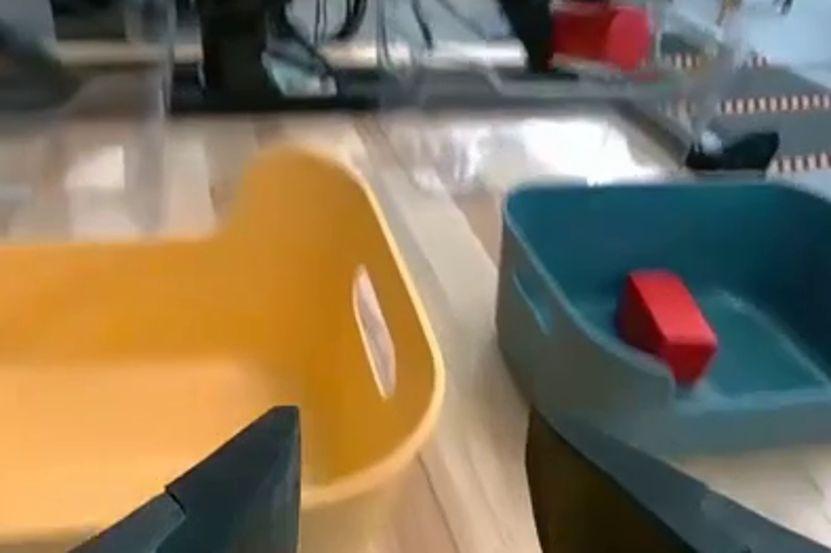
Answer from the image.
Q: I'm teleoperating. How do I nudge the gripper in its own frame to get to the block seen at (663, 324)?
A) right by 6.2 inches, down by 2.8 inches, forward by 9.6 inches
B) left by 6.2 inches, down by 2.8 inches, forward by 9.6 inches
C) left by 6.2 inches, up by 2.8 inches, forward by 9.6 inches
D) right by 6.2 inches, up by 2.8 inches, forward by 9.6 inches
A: A)
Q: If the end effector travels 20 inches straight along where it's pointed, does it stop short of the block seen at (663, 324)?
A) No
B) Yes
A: A)
